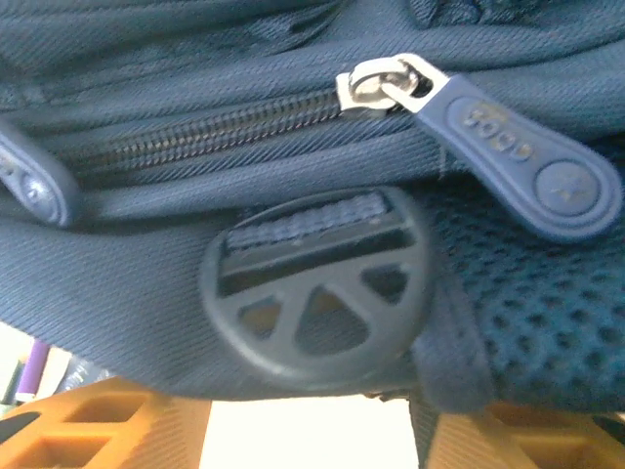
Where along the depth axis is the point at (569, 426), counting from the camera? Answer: 6.1cm
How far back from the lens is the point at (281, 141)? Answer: 8.2cm
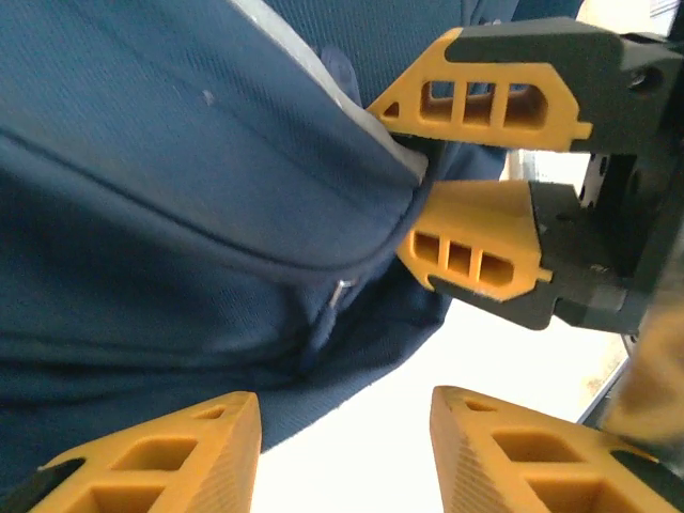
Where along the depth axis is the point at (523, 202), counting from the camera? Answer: 14.0cm
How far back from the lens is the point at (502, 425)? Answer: 7.1cm
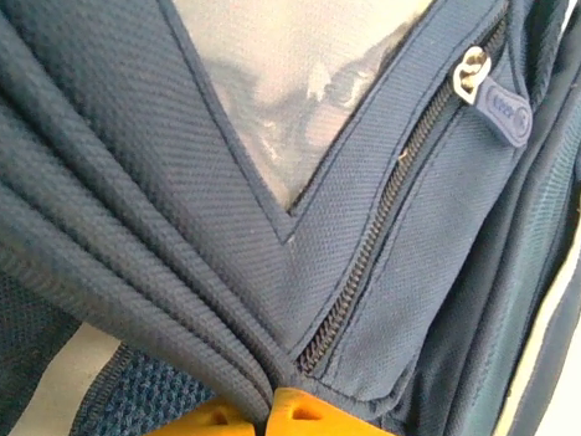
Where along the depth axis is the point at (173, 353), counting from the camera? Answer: 6.8cm
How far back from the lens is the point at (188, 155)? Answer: 7.3cm
